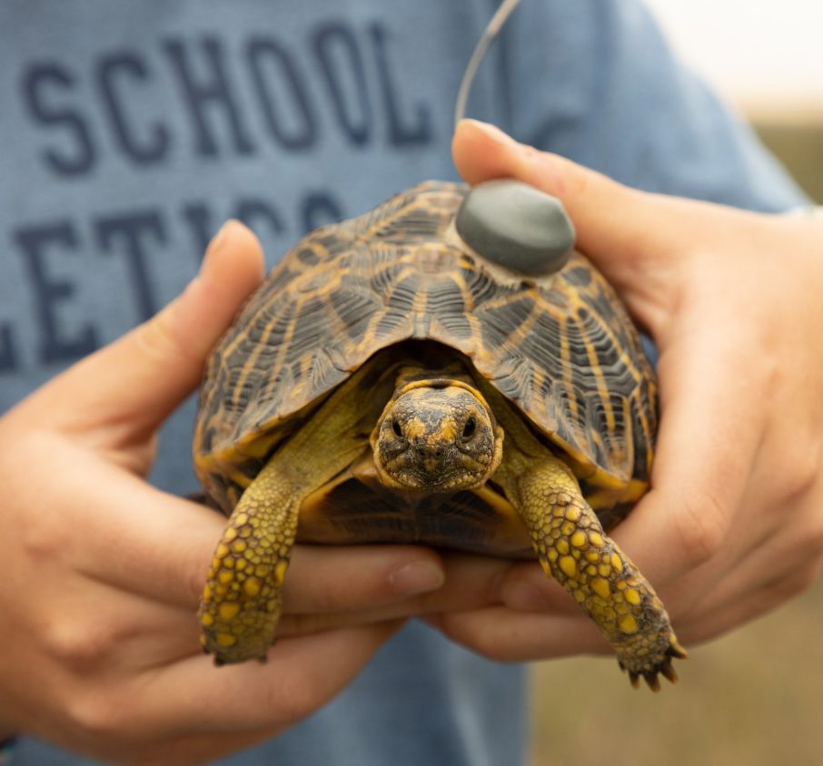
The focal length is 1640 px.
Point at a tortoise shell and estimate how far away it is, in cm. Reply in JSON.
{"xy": [444, 309], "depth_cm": 36.7}
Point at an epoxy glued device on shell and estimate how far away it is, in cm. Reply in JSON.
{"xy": [516, 227], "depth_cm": 37.3}
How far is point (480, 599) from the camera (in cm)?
40.1
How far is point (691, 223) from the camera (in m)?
0.416
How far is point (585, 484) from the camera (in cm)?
37.7
